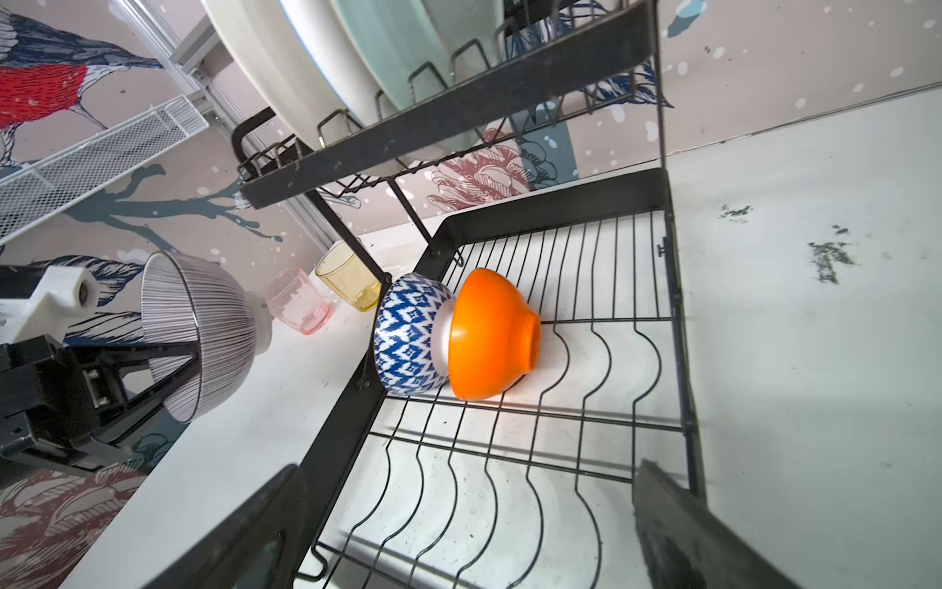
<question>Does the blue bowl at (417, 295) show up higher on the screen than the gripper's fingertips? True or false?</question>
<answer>True.</answer>
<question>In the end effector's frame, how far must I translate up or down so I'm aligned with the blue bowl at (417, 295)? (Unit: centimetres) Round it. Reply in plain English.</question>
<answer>The TCP, moving up or down in gripper coordinates to center on the blue bowl at (417, 295), needs to go 5 centimetres down.</answer>
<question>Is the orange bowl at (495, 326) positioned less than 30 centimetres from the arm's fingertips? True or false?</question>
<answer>True.</answer>
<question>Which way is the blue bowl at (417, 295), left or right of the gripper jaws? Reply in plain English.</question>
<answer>With the gripper as reference, the blue bowl at (417, 295) sits to the left.</answer>
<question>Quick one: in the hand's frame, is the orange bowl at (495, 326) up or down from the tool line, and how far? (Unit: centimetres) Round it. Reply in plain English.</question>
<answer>The up/down offset of the orange bowl at (495, 326) from the tool axis, in the tool frame, is 5 centimetres down.</answer>
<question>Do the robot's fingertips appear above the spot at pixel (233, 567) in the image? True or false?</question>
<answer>True.</answer>
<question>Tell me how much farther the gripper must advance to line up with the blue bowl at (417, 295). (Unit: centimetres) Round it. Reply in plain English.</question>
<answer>The forward offset of the blue bowl at (417, 295) from the gripper's fingertips along the gripper's axis is 20 centimetres.</answer>
